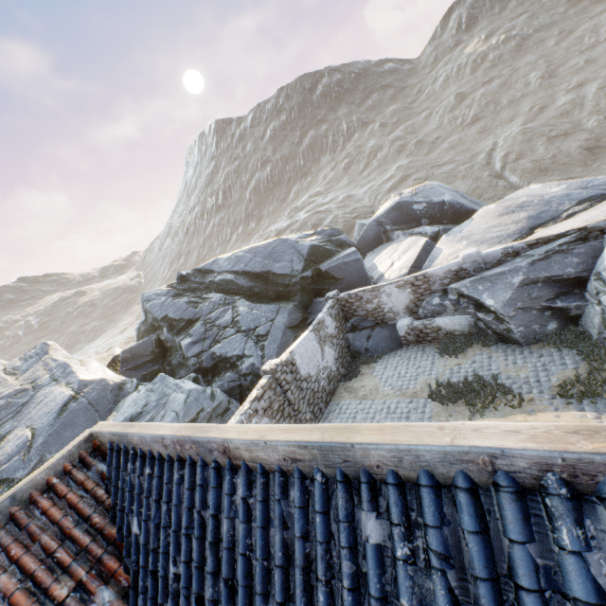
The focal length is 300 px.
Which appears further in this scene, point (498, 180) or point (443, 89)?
point (443, 89)

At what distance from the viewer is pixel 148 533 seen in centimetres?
308

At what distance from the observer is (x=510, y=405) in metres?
8.65

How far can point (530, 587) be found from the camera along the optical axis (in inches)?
49.9

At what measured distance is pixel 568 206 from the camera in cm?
1445

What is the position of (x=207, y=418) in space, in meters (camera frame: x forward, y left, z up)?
(12.31, 3.87, -4.71)

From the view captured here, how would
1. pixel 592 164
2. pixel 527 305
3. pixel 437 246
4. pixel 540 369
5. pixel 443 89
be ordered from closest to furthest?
pixel 540 369
pixel 527 305
pixel 437 246
pixel 592 164
pixel 443 89

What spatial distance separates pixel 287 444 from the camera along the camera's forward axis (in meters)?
2.12

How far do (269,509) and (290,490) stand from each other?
257 mm

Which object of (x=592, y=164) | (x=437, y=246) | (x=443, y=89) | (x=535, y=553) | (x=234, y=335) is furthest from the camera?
(x=443, y=89)

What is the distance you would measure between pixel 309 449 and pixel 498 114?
60.0 meters

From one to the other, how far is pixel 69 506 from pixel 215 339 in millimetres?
12530

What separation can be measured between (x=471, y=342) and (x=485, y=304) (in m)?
1.69

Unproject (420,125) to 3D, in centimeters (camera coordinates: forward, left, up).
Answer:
(5906, -2298, 3461)

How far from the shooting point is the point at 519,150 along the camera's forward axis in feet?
112

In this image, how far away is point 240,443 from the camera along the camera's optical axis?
2.41m

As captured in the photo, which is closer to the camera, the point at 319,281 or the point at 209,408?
the point at 209,408

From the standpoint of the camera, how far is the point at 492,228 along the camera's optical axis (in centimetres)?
1566

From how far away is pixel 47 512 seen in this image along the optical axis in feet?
11.1

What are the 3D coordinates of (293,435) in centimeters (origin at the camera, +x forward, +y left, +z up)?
(214, 7, -93)

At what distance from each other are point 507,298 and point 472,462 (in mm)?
11489

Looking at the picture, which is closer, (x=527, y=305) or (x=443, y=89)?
(x=527, y=305)

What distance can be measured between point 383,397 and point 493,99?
57.7m
